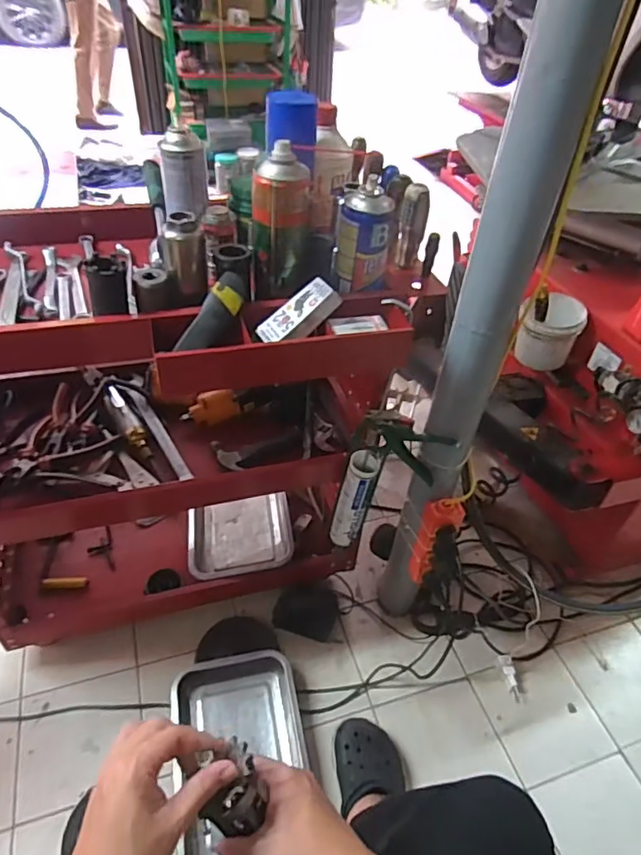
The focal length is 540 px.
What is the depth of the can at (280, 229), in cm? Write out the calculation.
Edges: (280, 140), (280, 297)
Physical size ≈ 18.8 cm
Apparent size = 297 - 140 = 157 px
Depth = focal length · physical size / apparent size = 540 · 18.8 / 157 = 64.7 cm
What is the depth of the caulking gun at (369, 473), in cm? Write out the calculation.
Edges: (399, 415), (341, 547)
Physical size ≈ 24.1 cm
Apparent size = √((399 - 341)² + (547 - 415)²) = 144 px
Depth = focal length · physical size / apparent size = 540 · 24.1 / 144 = 90.4 cm
